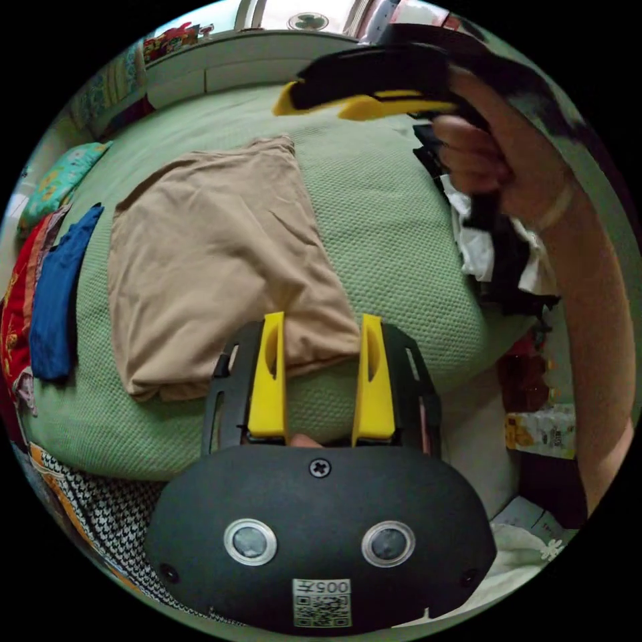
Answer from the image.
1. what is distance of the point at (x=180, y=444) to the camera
~17.3 centimetres
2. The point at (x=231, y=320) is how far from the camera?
~18.6 centimetres
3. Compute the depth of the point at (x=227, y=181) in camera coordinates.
~22.2 centimetres
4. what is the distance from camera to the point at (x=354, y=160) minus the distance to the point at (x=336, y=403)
~8.9 centimetres
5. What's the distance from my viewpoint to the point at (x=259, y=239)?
~21.6 centimetres
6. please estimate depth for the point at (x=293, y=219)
~22.5 centimetres
